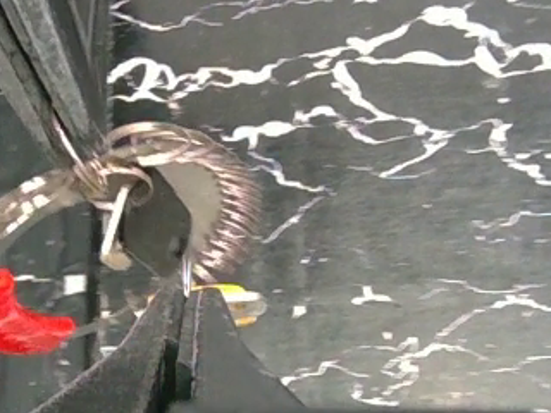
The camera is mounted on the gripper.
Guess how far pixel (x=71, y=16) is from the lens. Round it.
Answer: It's about 17 centimetres away.
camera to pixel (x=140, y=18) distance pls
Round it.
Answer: Its depth is about 42 centimetres.
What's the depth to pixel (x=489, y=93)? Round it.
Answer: It's roughly 39 centimetres from the lens.
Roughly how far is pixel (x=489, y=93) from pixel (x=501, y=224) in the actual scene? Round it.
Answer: Roughly 7 centimetres in a straight line.
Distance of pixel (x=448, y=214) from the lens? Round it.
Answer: I'd estimate 37 centimetres.
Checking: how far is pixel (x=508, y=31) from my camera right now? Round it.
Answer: Somewhere near 40 centimetres.
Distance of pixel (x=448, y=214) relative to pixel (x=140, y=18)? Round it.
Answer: Just about 20 centimetres.
